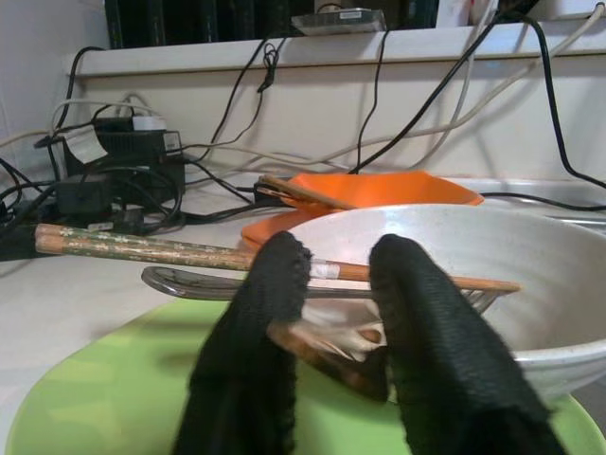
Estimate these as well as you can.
How far does the camera sit from the point at (73, 271)? (in inches) Format: JSON
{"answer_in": 14.2}

Measure the point at (120, 118) to the point at (49, 219), straight line. (in inches) Format: JSON
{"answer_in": 10.6}

the depth at the point at (508, 318)? (in inches) Format: JSON
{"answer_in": 8.1}

How far is the point at (49, 219) from me, looking through this camera? (in inches) Format: JSON
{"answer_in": 15.7}

The point at (14, 349) is how far from the camera? (in inches) Format: JSON
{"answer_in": 9.2}

